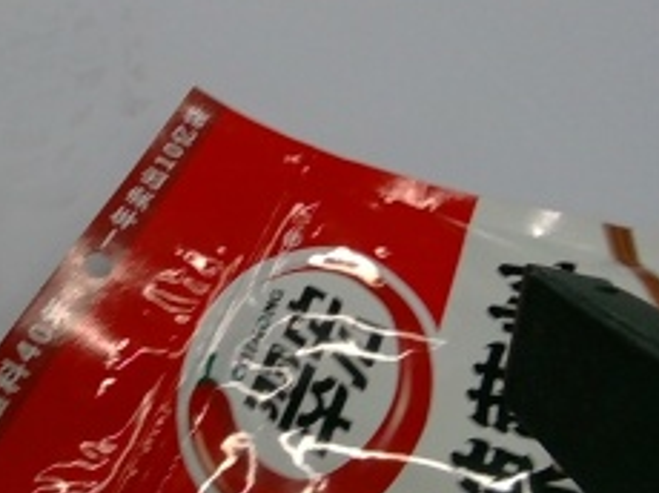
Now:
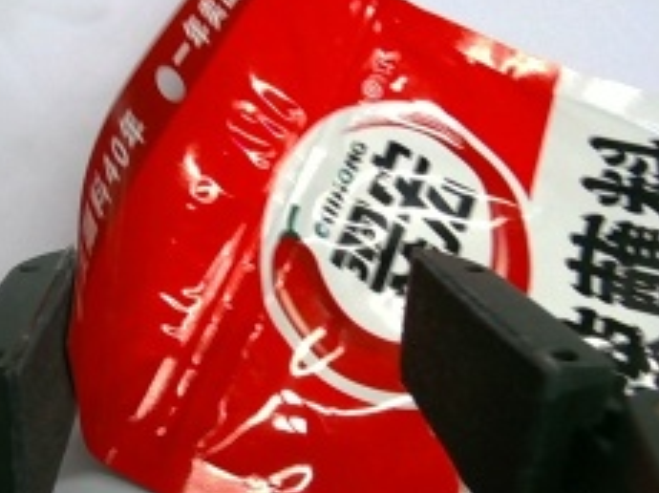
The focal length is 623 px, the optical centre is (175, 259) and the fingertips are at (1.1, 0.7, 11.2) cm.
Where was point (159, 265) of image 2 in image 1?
[76, 421]
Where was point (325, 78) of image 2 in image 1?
[248, 234]
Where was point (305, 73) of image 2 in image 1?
[229, 232]
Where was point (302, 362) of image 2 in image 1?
out of view
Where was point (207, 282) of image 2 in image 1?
[124, 431]
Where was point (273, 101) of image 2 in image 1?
[196, 263]
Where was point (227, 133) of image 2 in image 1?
[149, 297]
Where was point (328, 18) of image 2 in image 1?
[253, 180]
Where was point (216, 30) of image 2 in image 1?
[143, 211]
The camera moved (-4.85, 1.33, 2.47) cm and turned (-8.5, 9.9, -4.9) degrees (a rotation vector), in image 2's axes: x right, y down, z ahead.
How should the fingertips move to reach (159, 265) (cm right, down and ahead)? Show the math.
In image 1: (76, 421)
Lens distortion: small
With the camera's turn undone = (76, 421) rotated by (8.5, -9.9, 4.9) degrees = (-44, 316)
Shift in x = -44 - 159 = -203 px
Pixels from centre = -44 - 175 = -219 px
Depth = (focal length · move right - pixels from centre · move ahead) / shift = (623 · (-4.85) - (-219) · 2.47) / (-203) = (-3021.55 - (-540.93)) / (-203) = -2480.62 / (-203) = 12.2 cm
Right of the camera = (x - centre x) · depth / focal length = (159 - 175) · 12.2 / 623 = -0.3 cm
Down from the camera = (y - centre y) · depth / focal length = (265 - 259) · 12.2 / 623 = 0.1 cm
From the fingertips = (right, down, depth) - fingertips = (-0.3, 0.1, 12.2) - (1.1, 0.7, 11.2) = (-1.4, -0.6, 1.0) cm
Between the fingers? maybe
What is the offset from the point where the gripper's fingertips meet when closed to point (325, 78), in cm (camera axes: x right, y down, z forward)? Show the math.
In image 1: (248, 234)
Lens distortion: small
With the camera's turn undone = (248, 234) rotated by (8.5, -9.9, 4.9) degrees = (146, 142)
Shift in x = 146 - 325 = -179 px
Pixels from centre = 146 - 175 = -29 px
Depth = (focal length · move right - pixels from centre · move ahead) / shift = (623 · (-4.85) - (-29) · 2.47) / (-179) = (-3021.55 - (-71.63)) / (-179) = -2949.92 / (-179) = 16.5 cm
Right of the camera = (x - centre x) · depth / focal length = (325 - 175) · 16.5 / 623 = 4.0 cm
Down from the camera = (y - centre y) · depth / focal length = (78 - 259) · 16.5 / 623 = -4.8 cm
From the fingertips = (right, down, depth) - fingertips = (4.0, -4.8, 16.5) - (1.1, 0.7, 11.2) = (2.9, -5.5, 5.3) cm
Between the fingers? no
